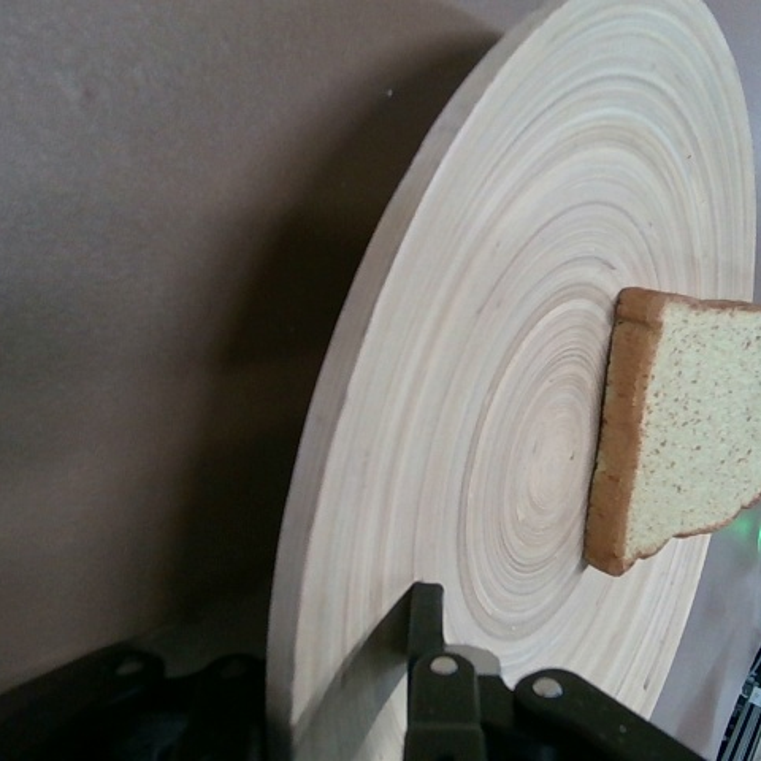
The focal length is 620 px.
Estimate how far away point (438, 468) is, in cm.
15.9
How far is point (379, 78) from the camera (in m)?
0.144
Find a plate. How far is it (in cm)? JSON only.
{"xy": [544, 317], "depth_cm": 19.6}
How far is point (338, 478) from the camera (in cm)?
10.4
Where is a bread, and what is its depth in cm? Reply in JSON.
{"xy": [698, 427], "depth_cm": 26.3}
